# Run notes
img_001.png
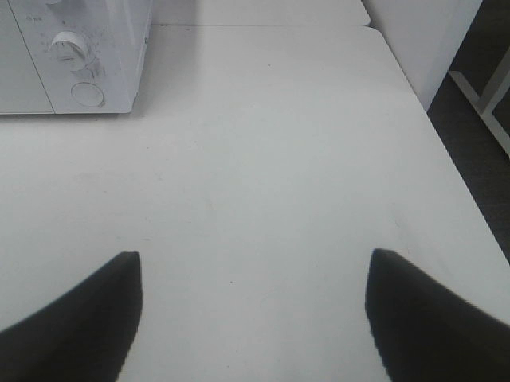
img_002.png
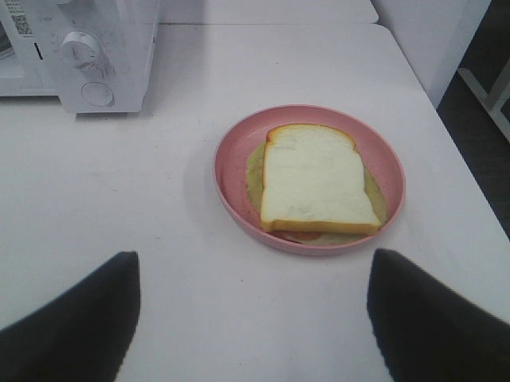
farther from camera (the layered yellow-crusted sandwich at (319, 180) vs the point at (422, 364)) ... The layered yellow-crusted sandwich at (319, 180).
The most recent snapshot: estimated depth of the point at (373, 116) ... 54.6 cm.
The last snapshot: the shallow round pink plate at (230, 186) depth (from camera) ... 44.4 cm.
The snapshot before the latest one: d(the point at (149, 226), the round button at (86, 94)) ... 18.3 cm.
